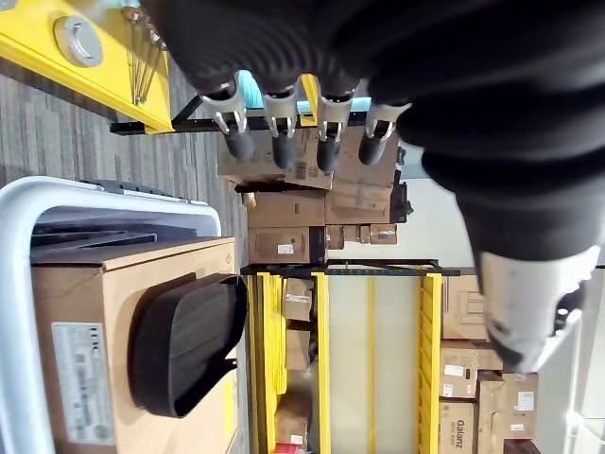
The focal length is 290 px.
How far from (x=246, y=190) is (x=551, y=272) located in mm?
1603

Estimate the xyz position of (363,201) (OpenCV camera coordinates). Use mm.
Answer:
(301, -237, 1624)

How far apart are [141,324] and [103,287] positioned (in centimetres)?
5.9

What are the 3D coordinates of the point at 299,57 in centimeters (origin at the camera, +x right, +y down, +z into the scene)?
(-0.2, -4.2, 6.6)

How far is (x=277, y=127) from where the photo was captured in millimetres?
149

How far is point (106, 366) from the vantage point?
0.27 m

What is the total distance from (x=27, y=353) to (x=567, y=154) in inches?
15.08

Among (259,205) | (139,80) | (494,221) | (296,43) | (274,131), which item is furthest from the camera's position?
(259,205)

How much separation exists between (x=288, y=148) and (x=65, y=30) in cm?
71.4

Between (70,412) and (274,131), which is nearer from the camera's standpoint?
(274,131)

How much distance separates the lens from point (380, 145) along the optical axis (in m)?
0.19

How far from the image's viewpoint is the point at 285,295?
1.69 metres

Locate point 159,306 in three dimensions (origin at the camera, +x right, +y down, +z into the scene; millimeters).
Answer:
(-154, 64, 306)

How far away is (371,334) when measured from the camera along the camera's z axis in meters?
2.15

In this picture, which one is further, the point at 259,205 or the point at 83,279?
the point at 259,205

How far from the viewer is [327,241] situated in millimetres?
1763

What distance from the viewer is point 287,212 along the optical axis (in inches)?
67.32

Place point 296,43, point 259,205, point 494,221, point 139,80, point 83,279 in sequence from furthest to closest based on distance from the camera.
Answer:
1. point 259,205
2. point 139,80
3. point 83,279
4. point 494,221
5. point 296,43

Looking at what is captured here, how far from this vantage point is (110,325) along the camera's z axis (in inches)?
10.64

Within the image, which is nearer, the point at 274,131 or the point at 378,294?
the point at 274,131

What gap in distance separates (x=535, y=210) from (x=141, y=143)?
1040 millimetres

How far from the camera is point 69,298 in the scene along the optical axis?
263 millimetres

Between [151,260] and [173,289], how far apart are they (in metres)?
0.04
